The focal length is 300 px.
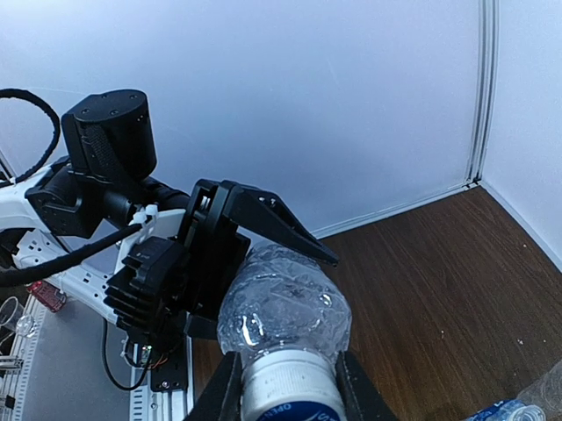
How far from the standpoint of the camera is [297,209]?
628 mm

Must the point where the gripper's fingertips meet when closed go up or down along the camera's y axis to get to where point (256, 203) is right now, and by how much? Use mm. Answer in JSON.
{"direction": "up", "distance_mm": 57}

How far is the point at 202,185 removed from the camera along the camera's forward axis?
0.189 metres

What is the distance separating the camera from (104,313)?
365mm

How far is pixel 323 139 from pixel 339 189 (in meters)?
0.125

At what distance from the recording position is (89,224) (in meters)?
0.216

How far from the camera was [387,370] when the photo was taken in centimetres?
37.9

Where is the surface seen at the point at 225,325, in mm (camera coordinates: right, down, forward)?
(-26, 51, 122)

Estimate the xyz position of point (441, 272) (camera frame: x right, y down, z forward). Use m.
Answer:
(0.281, 0.115, 0.479)

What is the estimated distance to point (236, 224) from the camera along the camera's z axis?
0.189 m

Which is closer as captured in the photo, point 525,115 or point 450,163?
point 525,115

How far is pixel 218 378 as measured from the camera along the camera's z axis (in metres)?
0.074

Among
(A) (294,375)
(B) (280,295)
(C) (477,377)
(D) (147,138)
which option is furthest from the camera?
(C) (477,377)

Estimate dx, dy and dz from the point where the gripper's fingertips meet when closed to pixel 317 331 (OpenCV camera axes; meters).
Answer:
(0.011, -0.007, 0.015)

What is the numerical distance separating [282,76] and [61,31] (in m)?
0.377

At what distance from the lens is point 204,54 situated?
405 millimetres

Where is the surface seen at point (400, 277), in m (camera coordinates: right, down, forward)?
(0.205, 0.122, 0.494)

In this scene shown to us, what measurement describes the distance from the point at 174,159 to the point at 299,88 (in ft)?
0.823

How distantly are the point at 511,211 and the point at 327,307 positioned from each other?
2.162ft

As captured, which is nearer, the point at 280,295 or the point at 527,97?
the point at 280,295

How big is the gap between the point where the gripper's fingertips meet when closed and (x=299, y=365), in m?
0.020

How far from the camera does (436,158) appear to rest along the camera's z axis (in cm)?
62.0

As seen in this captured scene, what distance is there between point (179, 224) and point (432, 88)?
54.5 centimetres

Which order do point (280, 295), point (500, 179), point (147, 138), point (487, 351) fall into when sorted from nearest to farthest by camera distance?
point (280, 295)
point (147, 138)
point (487, 351)
point (500, 179)

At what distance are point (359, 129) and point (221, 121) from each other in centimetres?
25.4

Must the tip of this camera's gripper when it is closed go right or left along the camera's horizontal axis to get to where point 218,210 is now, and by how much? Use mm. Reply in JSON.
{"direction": "left", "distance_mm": 43}
